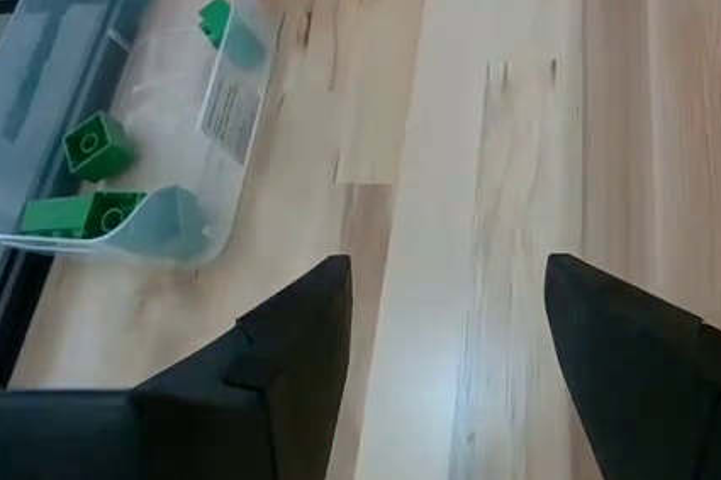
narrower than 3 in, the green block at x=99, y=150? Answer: yes
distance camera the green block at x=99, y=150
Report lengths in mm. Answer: 351
